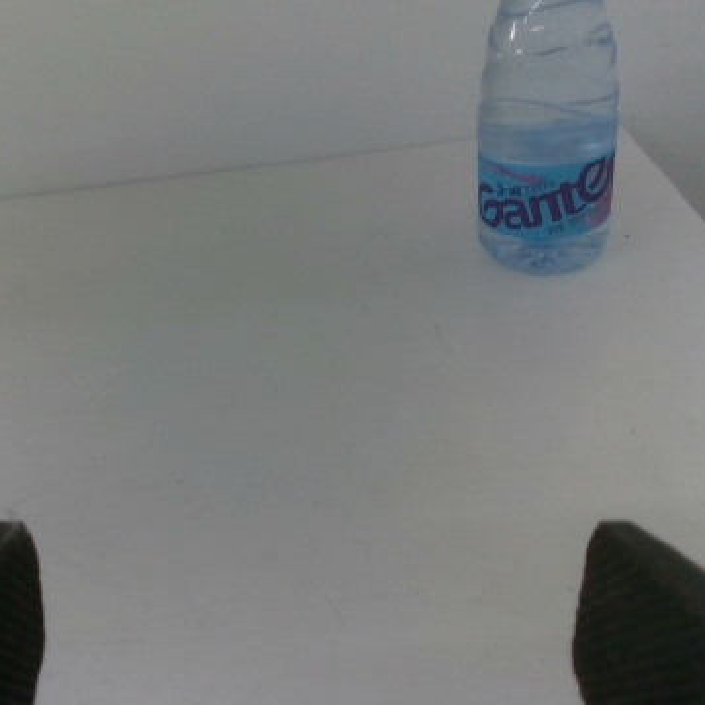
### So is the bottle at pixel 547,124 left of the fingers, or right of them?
right

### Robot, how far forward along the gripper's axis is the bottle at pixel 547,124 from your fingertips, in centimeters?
32.6 centimetres

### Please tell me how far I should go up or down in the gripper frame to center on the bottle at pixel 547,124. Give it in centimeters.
up: 3.1 centimetres

